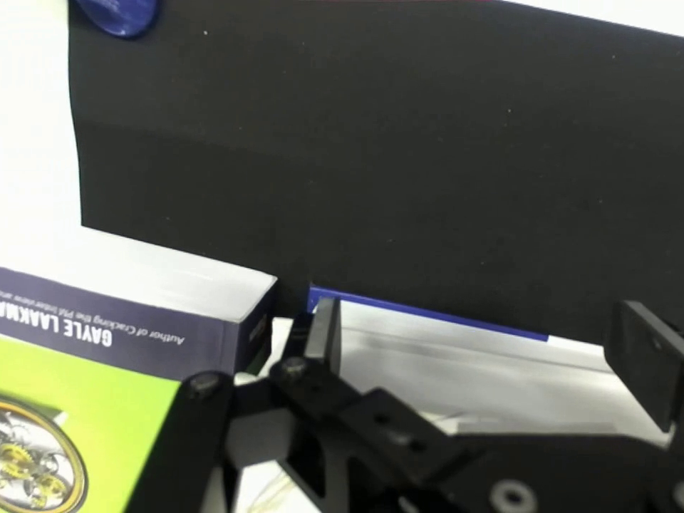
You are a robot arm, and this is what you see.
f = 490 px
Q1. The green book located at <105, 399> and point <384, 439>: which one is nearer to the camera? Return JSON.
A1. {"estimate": "point <384, 439>"}

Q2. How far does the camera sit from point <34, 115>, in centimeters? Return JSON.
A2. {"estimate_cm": 20.9}

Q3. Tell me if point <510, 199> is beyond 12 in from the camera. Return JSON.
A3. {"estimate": false}

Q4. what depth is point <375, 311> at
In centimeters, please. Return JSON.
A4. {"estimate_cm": 20.8}

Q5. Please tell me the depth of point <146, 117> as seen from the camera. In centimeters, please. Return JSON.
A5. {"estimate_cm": 19.9}

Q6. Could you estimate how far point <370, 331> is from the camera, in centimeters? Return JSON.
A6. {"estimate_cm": 21.0}

